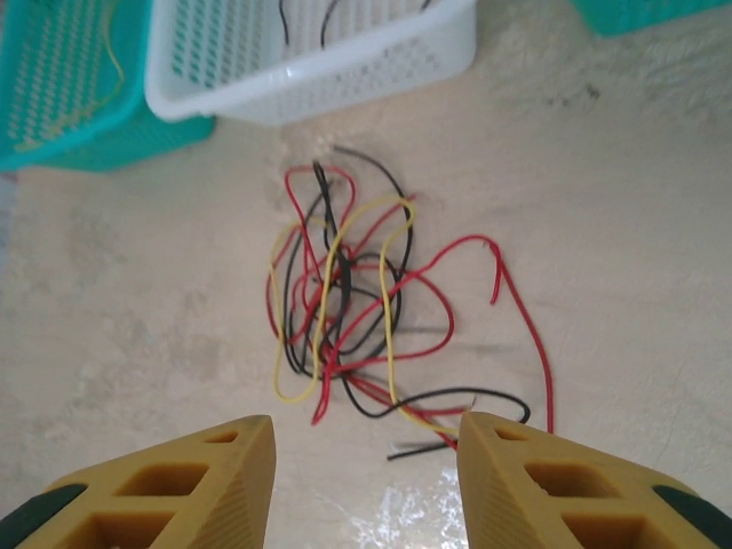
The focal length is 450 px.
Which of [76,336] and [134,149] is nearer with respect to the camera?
[134,149]

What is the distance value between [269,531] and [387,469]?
11.6 cm

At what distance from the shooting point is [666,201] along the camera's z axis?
0.257m

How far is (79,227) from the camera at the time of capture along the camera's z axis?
21.54 inches

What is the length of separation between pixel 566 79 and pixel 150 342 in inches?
16.85

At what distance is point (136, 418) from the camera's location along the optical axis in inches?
17.30

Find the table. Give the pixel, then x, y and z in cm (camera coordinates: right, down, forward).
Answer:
(629, 172), at (16.0, -6.0, 26.9)

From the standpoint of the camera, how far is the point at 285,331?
36.6 cm

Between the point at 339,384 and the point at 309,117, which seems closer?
the point at 339,384

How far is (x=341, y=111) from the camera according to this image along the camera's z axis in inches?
15.02

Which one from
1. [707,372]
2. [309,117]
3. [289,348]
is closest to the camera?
[707,372]

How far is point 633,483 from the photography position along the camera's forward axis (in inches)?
2.53

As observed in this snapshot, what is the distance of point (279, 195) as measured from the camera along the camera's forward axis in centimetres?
40.0

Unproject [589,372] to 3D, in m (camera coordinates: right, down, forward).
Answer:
(0.132, 0.058, 0.261)

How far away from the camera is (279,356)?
1.202 ft

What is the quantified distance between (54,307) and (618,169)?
0.606 metres

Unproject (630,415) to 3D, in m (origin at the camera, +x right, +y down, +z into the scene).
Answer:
(0.148, 0.080, 0.247)

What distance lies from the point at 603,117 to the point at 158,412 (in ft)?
1.444
